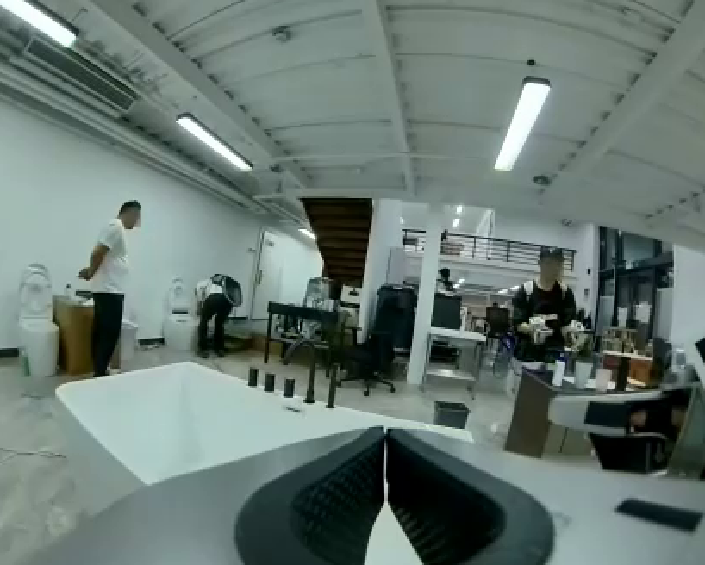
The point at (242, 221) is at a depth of 504 cm.
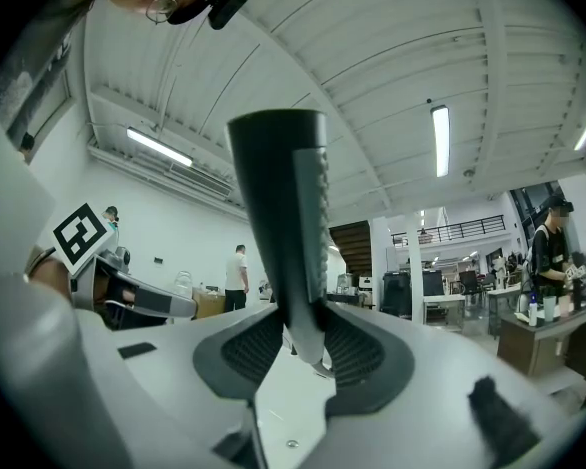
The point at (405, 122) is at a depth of 131 cm.
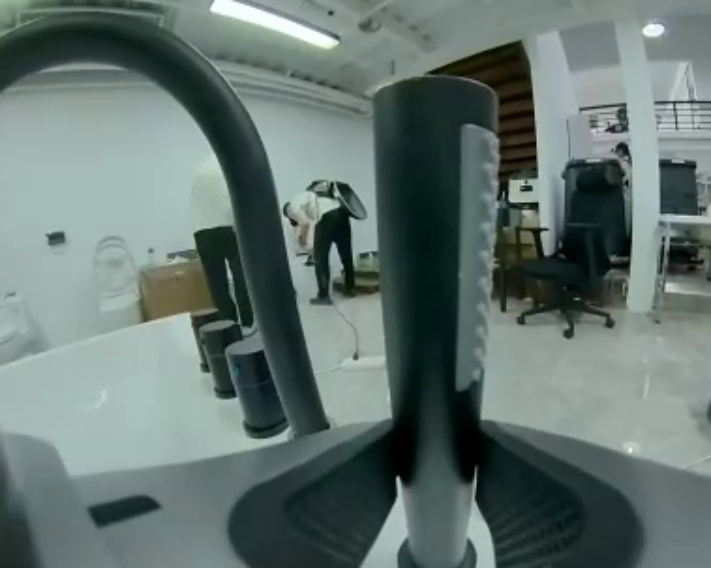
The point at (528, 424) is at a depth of 88 cm.
